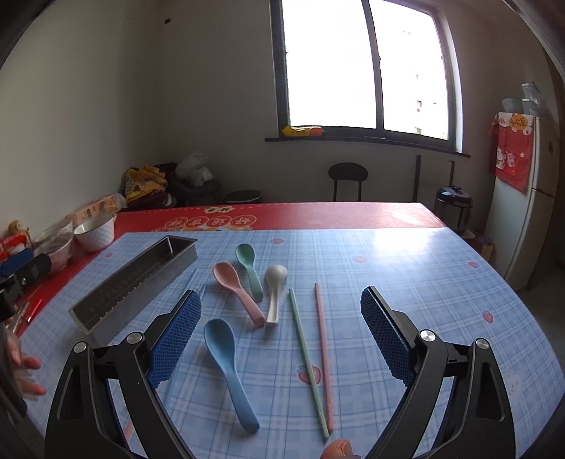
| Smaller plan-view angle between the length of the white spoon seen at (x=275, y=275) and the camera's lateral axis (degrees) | 82° |
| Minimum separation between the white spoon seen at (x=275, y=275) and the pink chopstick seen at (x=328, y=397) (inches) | 1.9 inches |
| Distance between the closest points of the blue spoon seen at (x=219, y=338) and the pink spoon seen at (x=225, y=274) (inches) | 1.3 inches |
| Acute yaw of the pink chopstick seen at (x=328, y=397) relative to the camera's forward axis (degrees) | 3° |
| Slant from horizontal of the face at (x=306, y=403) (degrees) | 0° |
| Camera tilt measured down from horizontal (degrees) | 25° |
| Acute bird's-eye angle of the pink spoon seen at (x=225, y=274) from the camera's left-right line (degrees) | 56° |
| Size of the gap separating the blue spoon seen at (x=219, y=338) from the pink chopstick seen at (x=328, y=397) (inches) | 2.5 inches |
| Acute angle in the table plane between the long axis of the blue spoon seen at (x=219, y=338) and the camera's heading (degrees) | 25° |
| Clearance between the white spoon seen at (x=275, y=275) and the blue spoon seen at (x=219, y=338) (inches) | 1.7 inches |
